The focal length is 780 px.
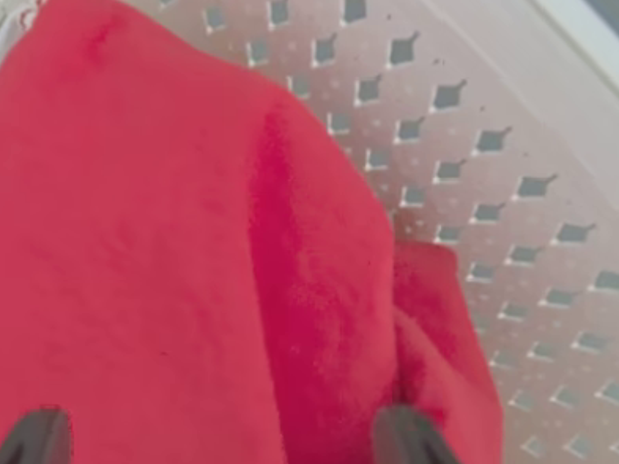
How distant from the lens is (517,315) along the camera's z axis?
0.160 meters

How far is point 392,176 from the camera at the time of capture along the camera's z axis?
6.27 inches

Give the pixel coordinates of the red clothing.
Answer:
[147, 296]

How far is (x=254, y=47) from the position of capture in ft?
0.506

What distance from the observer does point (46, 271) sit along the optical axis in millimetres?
112

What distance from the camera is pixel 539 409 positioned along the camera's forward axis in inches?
6.56

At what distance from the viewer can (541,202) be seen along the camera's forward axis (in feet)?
0.459

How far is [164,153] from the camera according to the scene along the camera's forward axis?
11.5 cm
